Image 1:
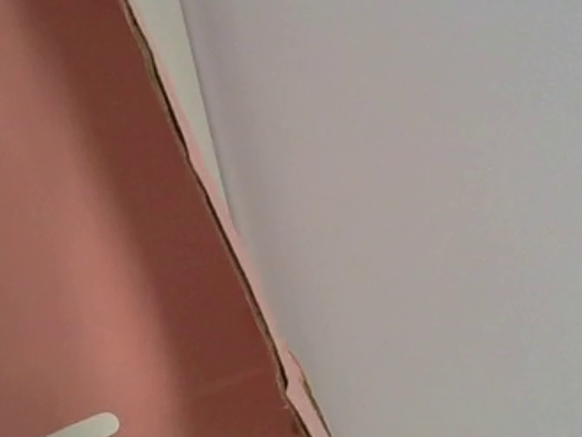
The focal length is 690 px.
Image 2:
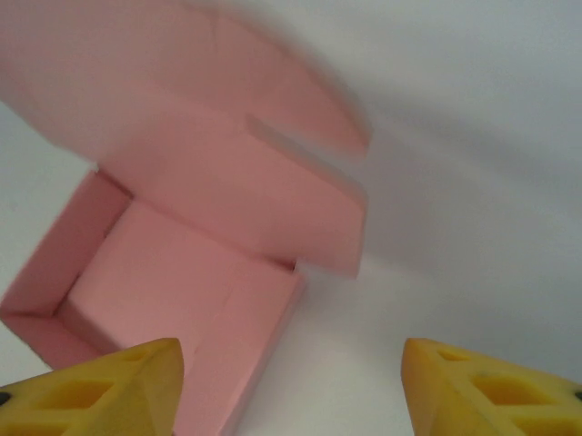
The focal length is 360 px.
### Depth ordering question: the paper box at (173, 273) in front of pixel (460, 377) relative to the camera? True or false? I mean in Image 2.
False.

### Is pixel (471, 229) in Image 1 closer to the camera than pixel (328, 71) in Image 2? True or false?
False.

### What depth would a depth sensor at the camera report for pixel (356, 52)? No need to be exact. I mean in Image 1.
598 mm.

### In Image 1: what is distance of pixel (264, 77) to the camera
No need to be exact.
636 mm.

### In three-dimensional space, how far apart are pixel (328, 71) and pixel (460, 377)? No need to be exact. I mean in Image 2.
241 mm.

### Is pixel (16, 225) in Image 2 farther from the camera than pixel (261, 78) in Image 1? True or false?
False.

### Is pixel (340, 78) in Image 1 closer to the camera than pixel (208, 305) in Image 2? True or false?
False.

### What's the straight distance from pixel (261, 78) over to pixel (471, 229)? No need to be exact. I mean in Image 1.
231 mm.

